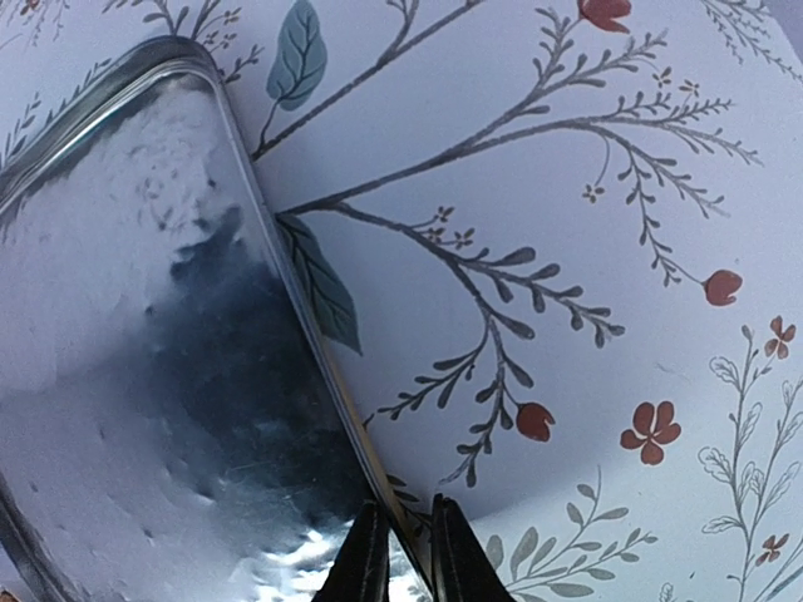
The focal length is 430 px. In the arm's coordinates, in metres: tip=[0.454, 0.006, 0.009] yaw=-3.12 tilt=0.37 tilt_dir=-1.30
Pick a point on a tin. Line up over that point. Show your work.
Tin: at (188, 460)
Where the gripper would land: (409, 512)
Offset right in the image: about -0.059 m
Offset up in the image: about 0.010 m
Image right, in the arm's axes = (cos(yaw), sin(yaw)) = (cos(-3.12), sin(-3.12)) = (-1.000, -0.022)
Image up, in the arm's axes = (-sin(yaw), cos(yaw)) = (0.022, -1.000)
Move = offset right * image right + offset up * image up = -0.059 * (-1.000, -0.022) + 0.010 * (0.022, -1.000) = (0.059, -0.009) m
New position = tip + move = (0.454, 0.006) + (0.059, -0.009) = (0.513, -0.003) m
Distance to move = sqrt(0.059^2 + (-0.009)^2) = 0.060 m
Lined up before the move (within 0.02 m)? 0.060 >= 0.02, so no
